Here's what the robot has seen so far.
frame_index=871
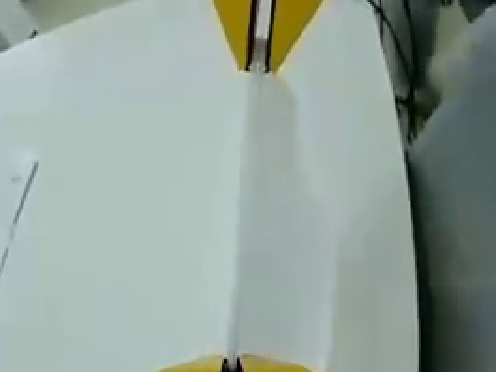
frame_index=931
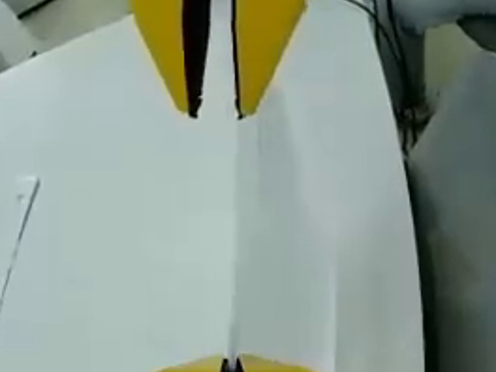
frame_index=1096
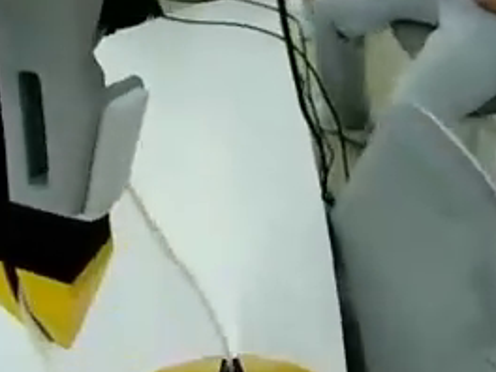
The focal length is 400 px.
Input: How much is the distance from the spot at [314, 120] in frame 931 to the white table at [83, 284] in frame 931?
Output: 365 mm.
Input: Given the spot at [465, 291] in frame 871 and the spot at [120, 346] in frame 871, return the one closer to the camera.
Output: The spot at [465, 291] in frame 871.
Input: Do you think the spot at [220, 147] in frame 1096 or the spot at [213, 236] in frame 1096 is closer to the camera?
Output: The spot at [213, 236] in frame 1096.
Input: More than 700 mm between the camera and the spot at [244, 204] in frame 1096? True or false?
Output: False.
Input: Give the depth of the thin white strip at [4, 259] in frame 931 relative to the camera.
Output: 556 mm.
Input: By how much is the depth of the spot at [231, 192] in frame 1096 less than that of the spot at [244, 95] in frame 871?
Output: 82 mm.
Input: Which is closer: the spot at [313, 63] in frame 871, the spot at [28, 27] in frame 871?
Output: The spot at [313, 63] in frame 871.
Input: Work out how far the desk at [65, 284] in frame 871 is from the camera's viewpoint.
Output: 471 mm.
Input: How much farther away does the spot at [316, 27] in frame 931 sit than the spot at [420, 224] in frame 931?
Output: 198 mm.
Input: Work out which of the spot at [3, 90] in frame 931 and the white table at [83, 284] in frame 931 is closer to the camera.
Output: The white table at [83, 284] in frame 931.
